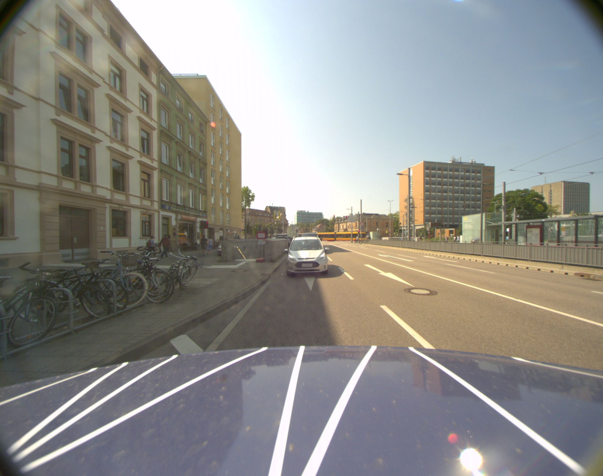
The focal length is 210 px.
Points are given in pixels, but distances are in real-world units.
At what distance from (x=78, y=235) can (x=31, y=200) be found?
2.84 m

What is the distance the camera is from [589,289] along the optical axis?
21.5 feet

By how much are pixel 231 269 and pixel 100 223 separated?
9.91 meters

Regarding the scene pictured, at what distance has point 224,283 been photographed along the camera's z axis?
7.48 m

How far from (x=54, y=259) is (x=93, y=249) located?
2.24m

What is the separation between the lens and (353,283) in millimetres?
7443

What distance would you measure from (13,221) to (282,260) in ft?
42.0

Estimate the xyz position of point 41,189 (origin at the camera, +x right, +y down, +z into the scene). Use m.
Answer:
(-12.71, -2.46, 10.28)

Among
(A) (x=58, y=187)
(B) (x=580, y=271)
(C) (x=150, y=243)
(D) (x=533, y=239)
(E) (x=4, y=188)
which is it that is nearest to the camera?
(B) (x=580, y=271)

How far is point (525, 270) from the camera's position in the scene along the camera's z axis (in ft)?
33.6

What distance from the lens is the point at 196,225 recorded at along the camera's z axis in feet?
83.3

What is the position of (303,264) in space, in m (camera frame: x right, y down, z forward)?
(0.05, 0.93, 8.27)

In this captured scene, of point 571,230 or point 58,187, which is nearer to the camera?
point 58,187

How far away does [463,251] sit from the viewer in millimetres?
15016

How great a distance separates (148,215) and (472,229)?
122 feet

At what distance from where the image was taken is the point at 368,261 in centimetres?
1331

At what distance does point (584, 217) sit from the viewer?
50.2 feet

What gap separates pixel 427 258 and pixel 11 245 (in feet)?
75.8

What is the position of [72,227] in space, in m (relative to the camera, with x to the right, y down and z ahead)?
(-13.17, -0.74, 12.12)

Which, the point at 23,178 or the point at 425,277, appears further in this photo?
the point at 23,178

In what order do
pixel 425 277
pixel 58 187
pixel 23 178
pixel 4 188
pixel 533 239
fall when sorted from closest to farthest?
1. pixel 425 277
2. pixel 4 188
3. pixel 23 178
4. pixel 58 187
5. pixel 533 239

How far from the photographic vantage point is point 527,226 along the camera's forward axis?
68.1ft

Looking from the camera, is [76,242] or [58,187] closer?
[58,187]
